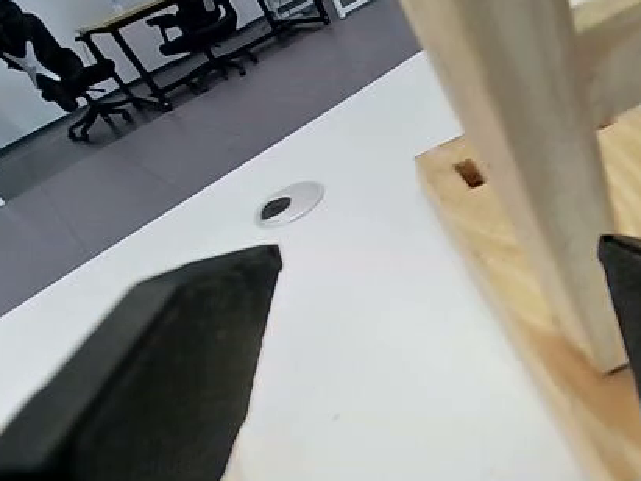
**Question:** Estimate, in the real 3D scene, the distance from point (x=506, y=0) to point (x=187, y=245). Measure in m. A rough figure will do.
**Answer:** 0.36

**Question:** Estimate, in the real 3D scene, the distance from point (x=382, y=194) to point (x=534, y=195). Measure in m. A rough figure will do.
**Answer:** 0.25

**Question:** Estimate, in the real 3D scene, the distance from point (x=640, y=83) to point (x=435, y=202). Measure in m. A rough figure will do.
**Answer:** 0.19

